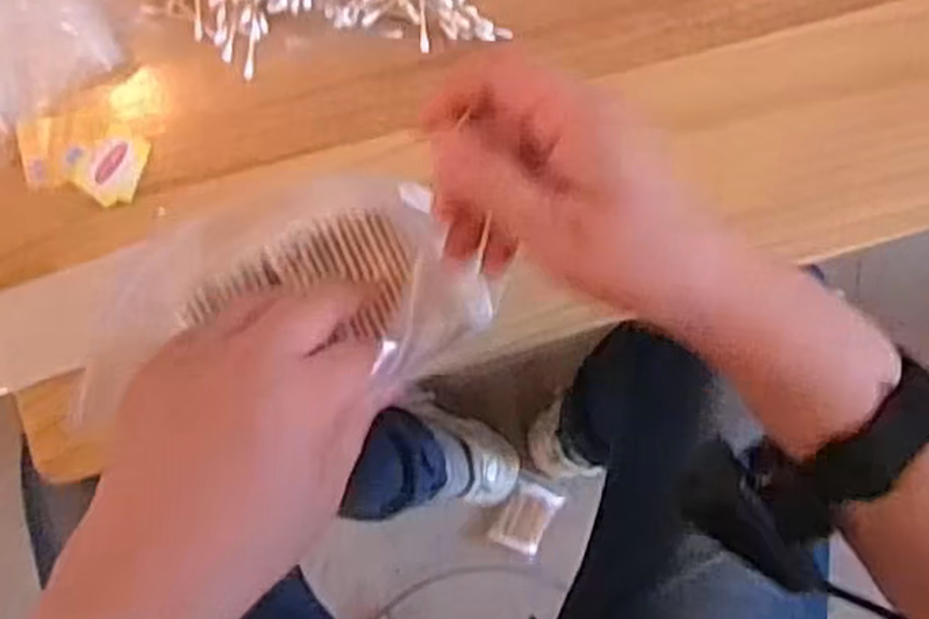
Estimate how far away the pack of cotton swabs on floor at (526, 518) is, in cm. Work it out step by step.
Edge pixels: (543, 485), (507, 550)
Actual size ≈ 8.4 cm
Size in the image = √((543 − 507)² + (550 − 485)²) = 74 px
Focal length ≈ 980 px
Depth = focal length × actual size / size in the image = 980 × 8.4 / 74 = 111.2 cm
